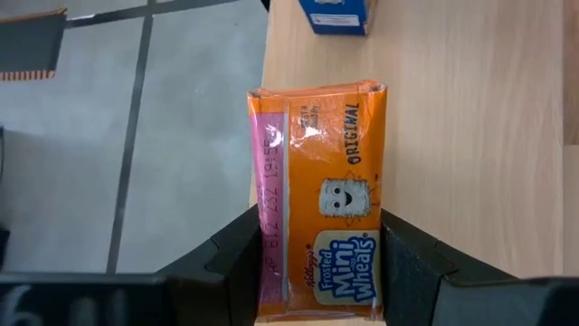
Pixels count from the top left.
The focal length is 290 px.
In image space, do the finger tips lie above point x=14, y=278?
yes
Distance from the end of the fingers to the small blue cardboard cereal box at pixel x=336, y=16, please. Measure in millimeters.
approximately 146 mm
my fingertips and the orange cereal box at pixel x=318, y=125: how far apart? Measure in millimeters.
approximately 43 mm
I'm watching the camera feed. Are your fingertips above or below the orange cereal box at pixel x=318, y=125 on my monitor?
below
